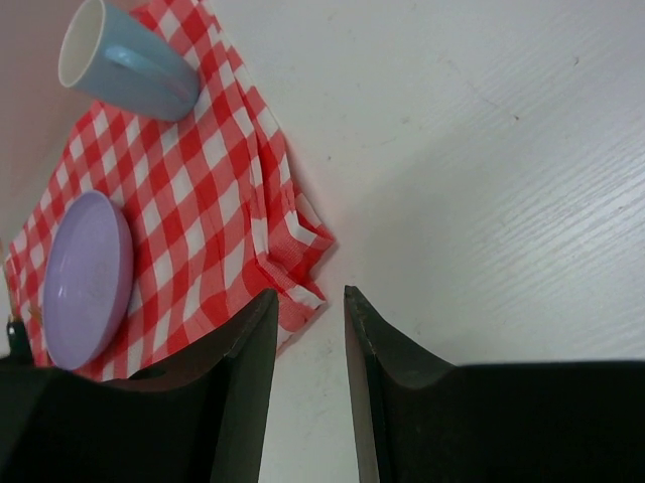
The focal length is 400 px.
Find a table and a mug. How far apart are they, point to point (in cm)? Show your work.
Table: pixel (504, 151), depth ≈ 21.3 cm
Mug: pixel (126, 65), depth ≈ 31.5 cm
Difference in the image plane ≈ 27.1 cm
Depth difference = 31.5 − 21.3 = 10.2 cm
Straight-line distance = √(difference in the image plane² + depth difference²) = √(27.1² + 10.2²) = 29.0 cm
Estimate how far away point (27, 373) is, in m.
0.034
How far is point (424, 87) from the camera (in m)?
0.248
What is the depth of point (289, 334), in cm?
26.6
